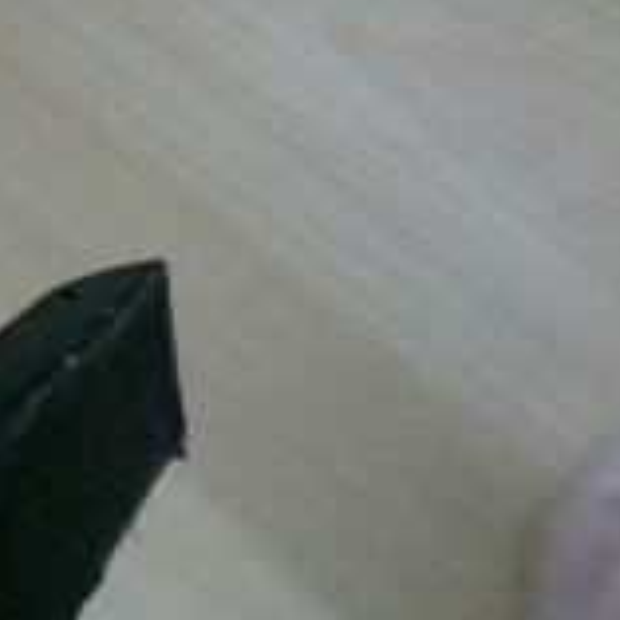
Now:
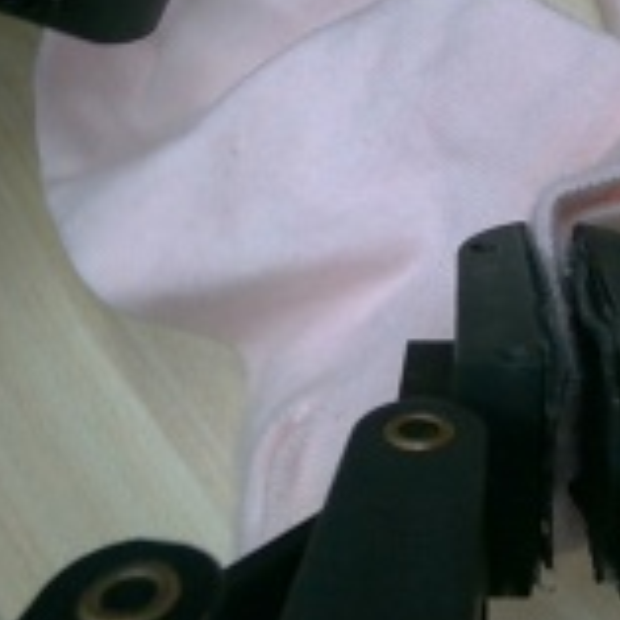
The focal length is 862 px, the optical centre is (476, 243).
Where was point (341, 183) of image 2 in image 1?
out of view
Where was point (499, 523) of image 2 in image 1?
on the gripper
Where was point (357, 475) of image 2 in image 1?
on the gripper
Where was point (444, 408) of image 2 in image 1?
on the gripper
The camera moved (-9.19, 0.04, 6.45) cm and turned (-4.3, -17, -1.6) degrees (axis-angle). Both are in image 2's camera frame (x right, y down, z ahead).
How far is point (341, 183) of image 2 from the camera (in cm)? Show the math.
Same point in image 1: out of view, so can't triangulate
Depth by eye ≈ 12.1 cm
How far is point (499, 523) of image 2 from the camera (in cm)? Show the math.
Same point in image 1: it moves with the camera, so can't triangulate
Depth by eye ≈ 7.6 cm
